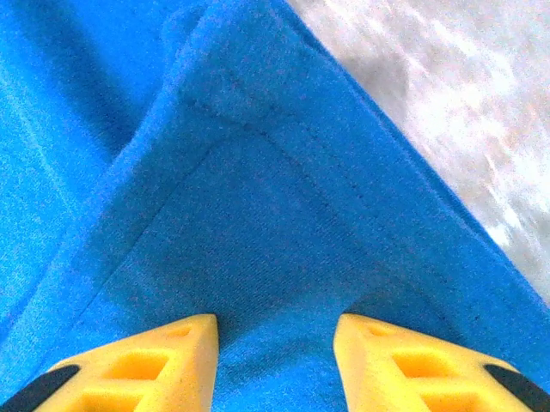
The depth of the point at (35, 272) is 10 cm.
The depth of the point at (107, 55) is 8 cm.
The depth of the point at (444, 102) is 7 cm.
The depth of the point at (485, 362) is 6 cm.
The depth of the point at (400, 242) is 8 cm.
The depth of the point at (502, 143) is 7 cm.
